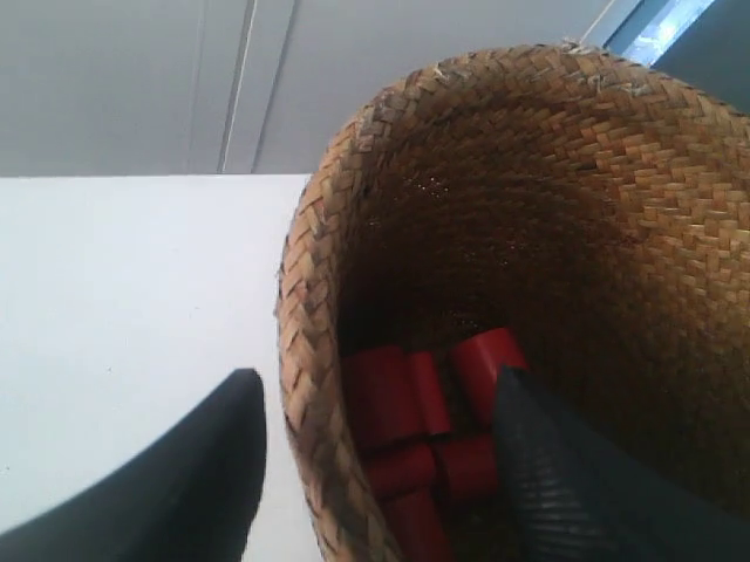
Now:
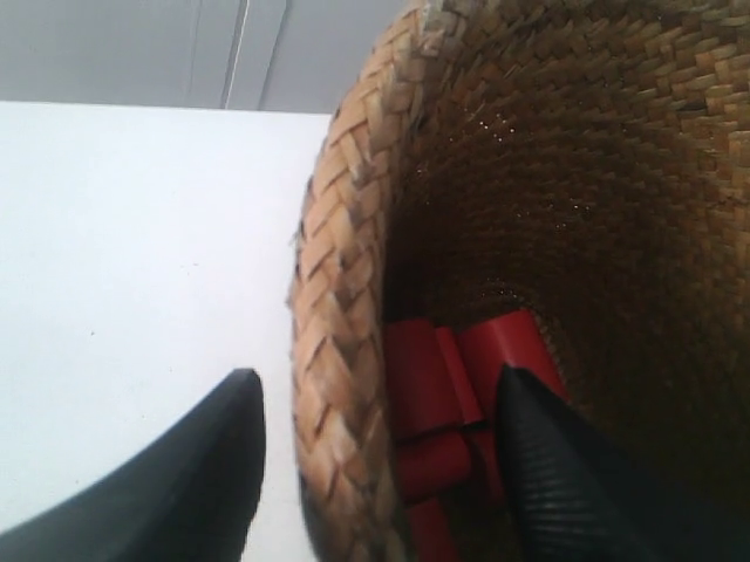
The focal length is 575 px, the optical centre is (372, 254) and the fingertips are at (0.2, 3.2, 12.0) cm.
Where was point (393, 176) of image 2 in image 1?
[342, 230]
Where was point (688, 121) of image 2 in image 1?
[585, 177]
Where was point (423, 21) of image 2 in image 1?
[359, 130]
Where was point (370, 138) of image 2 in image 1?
[325, 208]
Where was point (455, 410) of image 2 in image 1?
[422, 424]
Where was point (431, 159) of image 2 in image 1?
[381, 214]
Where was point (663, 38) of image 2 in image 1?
[553, 119]
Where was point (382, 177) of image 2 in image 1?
[334, 231]
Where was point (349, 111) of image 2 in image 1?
[311, 191]
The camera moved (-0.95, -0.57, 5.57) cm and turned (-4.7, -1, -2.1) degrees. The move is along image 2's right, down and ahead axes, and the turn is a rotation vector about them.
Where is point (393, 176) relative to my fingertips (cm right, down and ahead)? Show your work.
Match in image 1: (342, 230)
Lens distortion: small
With the camera's turn undone = (342, 230) rotated by (4.7, 1, 2.1) degrees = (354, 182)
Parallax in x = 354 - 393 = -39 px
Pixels from centre = 354 - 372 = -18 px
Depth = (focal length × move right - pixels from centre × move ahead) / parallax = (575 × (-0.95) - (-18) × 5.57) / (-39) = (-546.25 - (-100.26)) / (-39) = -445.99 / (-39) = 11.4 cm
Right of the camera = (x - centre x) × depth / focal length = (393 - 372) × 11.4 / 575 = 0.4 cm
Down from the camera = (y - centre y) × depth / focal length = (176 - 254) × 11.4 / 575 = -1.5 cm
From the fingertips = (right, down, depth) - fingertips = (0.4, -1.5, 11.4) - (0.2, 3.2, 12.0) = (0.2, -4.7, -0.6) cm
If I closed now, would that point be between the fingertips? no
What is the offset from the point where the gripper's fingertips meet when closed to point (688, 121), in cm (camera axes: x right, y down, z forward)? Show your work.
Match in image 1: (585, 177)
Lens distortion: small
With the camera's turn undone = (585, 177) rotated by (4.7, 1, 2.1) degrees = (603, 136)
Parallax in x = 603 - 688 = -85 px
Pixels from centre = 603 - 372 = 231 px
Depth = (focal length × move right - pixels from centre × move ahead) / parallax = (575 × (-0.95) - 231 × 5.57) / (-85) = (-546.25 - 1286.67) / (-85) = -1832.92 / (-85) = 21.6 cm
Right of the camera ≈ 11.7 cm
Down from the camera ≈ -5.0 cm
From the fingertips = (right, down, depth) - fingertips = (11.7, -5.0, 21.6) - (0.2, 3.2, 12.0) = (11.5, -8.2, 9.6) cm
If I closed now, would that point be between the fingertips? no
